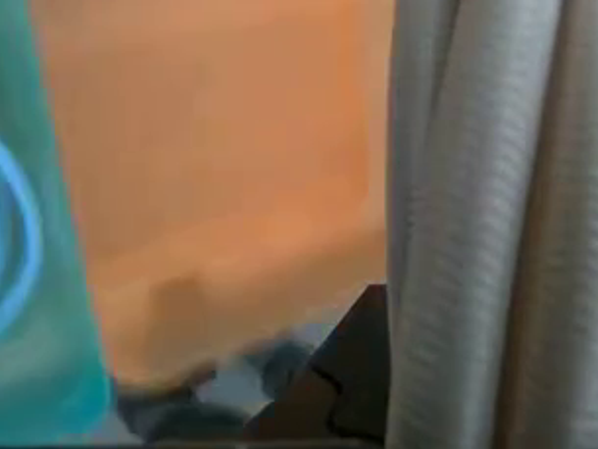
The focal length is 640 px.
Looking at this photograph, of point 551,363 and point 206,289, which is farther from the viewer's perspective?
point 206,289

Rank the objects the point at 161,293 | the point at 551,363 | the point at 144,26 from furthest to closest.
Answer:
the point at 161,293 > the point at 144,26 > the point at 551,363

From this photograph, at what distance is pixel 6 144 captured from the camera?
257 mm

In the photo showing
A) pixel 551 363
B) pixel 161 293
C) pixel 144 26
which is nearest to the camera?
pixel 551 363

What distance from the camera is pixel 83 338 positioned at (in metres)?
0.298

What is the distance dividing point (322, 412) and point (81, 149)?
239 mm

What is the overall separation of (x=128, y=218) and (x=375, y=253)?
153mm

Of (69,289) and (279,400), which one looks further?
(69,289)

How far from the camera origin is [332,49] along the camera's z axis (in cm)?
32.6

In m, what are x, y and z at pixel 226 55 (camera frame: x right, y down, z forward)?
(-0.034, -0.079, 0.298)

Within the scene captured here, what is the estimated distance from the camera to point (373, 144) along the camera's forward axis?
0.359m

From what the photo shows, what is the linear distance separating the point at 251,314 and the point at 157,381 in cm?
5.9

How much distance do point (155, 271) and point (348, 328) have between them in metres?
0.239

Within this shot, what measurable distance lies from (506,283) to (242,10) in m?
0.262

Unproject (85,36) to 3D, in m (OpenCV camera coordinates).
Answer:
(-0.087, -0.078, 0.264)

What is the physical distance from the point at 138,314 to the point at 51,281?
48 mm

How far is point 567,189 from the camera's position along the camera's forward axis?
0.059 m

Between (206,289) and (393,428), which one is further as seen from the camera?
(206,289)

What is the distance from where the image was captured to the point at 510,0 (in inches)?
2.32

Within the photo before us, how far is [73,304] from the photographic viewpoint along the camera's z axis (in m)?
0.291

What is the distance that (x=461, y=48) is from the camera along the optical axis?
0.199ft

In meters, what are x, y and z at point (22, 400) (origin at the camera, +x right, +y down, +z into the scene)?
(-0.120, 0.077, 0.289)

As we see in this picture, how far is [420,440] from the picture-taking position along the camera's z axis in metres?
0.059
